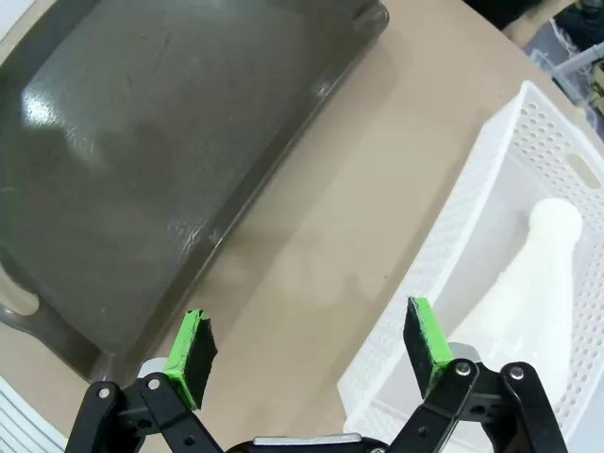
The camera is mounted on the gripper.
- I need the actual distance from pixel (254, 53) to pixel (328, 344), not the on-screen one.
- 23.8 cm
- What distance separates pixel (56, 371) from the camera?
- 21.1 cm
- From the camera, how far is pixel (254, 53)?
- 25.1 cm
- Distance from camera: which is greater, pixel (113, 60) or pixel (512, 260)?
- Pixel (512, 260)
